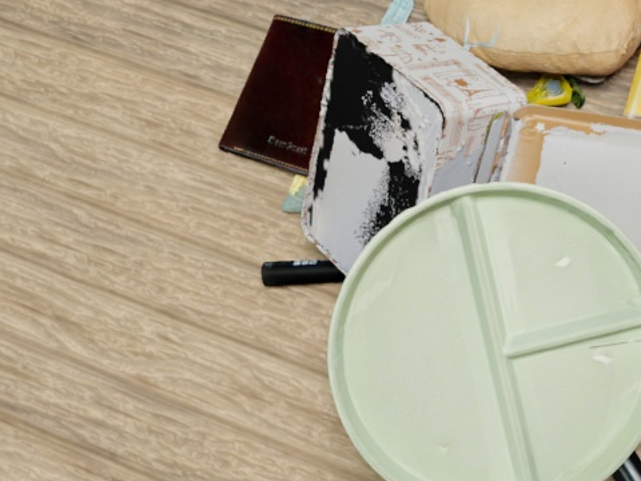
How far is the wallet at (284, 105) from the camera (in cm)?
99.3
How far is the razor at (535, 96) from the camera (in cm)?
96.0
